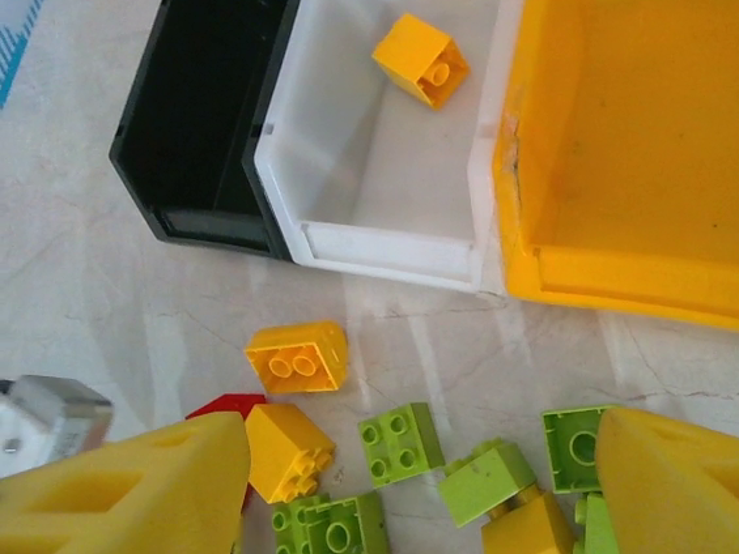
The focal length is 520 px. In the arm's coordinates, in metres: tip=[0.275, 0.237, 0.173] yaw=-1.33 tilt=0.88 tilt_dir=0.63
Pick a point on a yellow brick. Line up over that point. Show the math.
Yellow brick: at (304, 358)
Going straight down, the gripper lands at: (562, 425)
Error right in the image ≈ -0.131 m
Error up in the image ≈ 0.034 m
Image right, in the arm's axes = (cos(yaw), sin(yaw)) = (cos(-1.33), sin(-1.33)) = (0.238, -0.971)
Image up, in the arm's axes = (-sin(yaw), cos(yaw)) = (0.971, 0.238)
Move = error right * image right + error up * image up = -0.131 * (0.238, -0.971) + 0.034 * (0.971, 0.238) = (0.002, 0.135) m
Target = tip + move = (0.275, 0.237) + (0.002, 0.135) = (0.277, 0.372) m
Length of the move = sqrt(0.002^2 + 0.135^2) = 0.135 m
Lined up before the move (within 0.02 m)? 0.135 >= 0.02, so no
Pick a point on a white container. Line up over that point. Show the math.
White container: at (376, 179)
Going straight down, the gripper lands at: (562, 425)
Error right in the image ≈ -0.098 m
Error up in the image ≈ 0.139 m
Image right, in the arm's axes = (cos(yaw), sin(yaw)) = (cos(-1.33), sin(-1.33)) = (0.238, -0.971)
Image up, in the arm's axes = (-sin(yaw), cos(yaw)) = (0.971, 0.238)
Move = error right * image right + error up * image up = -0.098 * (0.238, -0.971) + 0.139 * (0.971, 0.238) = (0.112, 0.128) m
Target = tip + move = (0.275, 0.237) + (0.112, 0.128) = (0.387, 0.365) m
Length of the move = sqrt(0.112^2 + 0.128^2) = 0.170 m
Lined up before the move (within 0.02 m)? 0.170 >= 0.02, so no
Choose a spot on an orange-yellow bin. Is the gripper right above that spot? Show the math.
Orange-yellow bin: at (667, 157)
Going straight down, the gripper lands at: (562, 425)
Error right in the image ≈ 0.057 m
Error up in the image ≈ 0.117 m
Image right, in the arm's axes = (cos(yaw), sin(yaw)) = (cos(-1.33), sin(-1.33)) = (0.238, -0.971)
Image up, in the arm's axes = (-sin(yaw), cos(yaw)) = (0.971, 0.238)
Move = error right * image right + error up * image up = 0.057 * (0.238, -0.971) + 0.117 * (0.971, 0.238) = (0.127, -0.028) m
Target = tip + move = (0.275, 0.237) + (0.127, -0.028) = (0.402, 0.209) m
Length of the move = sqrt(0.127^2 + (-0.028)^2) = 0.130 m
Lined up (within 0.02 m)? 0.130 >= 0.02, so no
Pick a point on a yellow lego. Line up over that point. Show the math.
Yellow lego: at (416, 55)
Going straight down, the gripper lands at: (562, 425)
Error right in the image ≈ -0.054 m
Error up in the image ≈ 0.189 m
Image right, in the arm's axes = (cos(yaw), sin(yaw)) = (cos(-1.33), sin(-1.33)) = (0.238, -0.971)
Image up, in the arm's axes = (-sin(yaw), cos(yaw)) = (0.971, 0.238)
Move = error right * image right + error up * image up = -0.054 * (0.238, -0.971) + 0.189 * (0.971, 0.238) = (0.171, 0.097) m
Target = tip + move = (0.275, 0.237) + (0.171, 0.097) = (0.446, 0.334) m
Length of the move = sqrt(0.171^2 + 0.097^2) = 0.197 m
Lined up before the move (within 0.02 m)? 0.197 >= 0.02, so no
